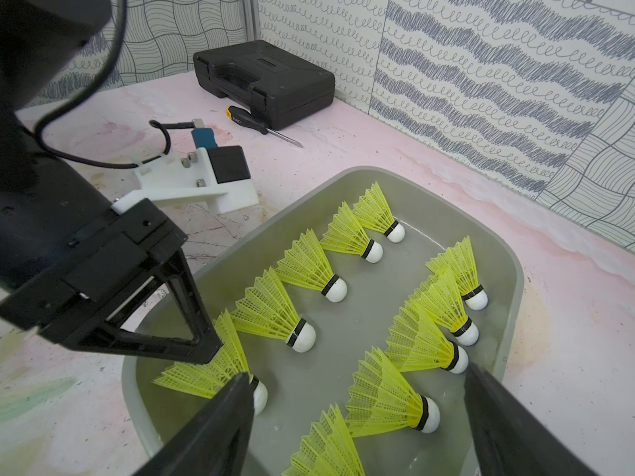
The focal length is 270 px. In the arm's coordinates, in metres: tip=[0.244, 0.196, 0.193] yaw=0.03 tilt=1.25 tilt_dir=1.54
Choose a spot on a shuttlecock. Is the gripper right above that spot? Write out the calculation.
Shuttlecock: pixel (385, 407)
Spot straight below the gripper: (327, 445)
Error right in the picture ≈ 0.044 m
Error up in the picture ≈ 0.025 m
Picture right, in the arm's axes = (cos(yaw), sin(yaw)) = (cos(0.03), sin(0.03)) = (1.000, 0.030)
Picture up, in the arm's axes = (-sin(yaw), cos(yaw)) = (-0.030, 1.000)
Move = error right × picture right + error up × picture up = 0.044 × (1.000, 0.030) + 0.025 × (-0.030, 1.000) = (0.043, 0.026) m
Target = tip + move = (0.244, 0.196) + (0.043, 0.026) = (0.287, 0.222) m
Distance to move = √(0.043² + 0.026²) = 0.050 m
Lined up (within 0.02 m)? 0.050 ≥ 0.02, so no
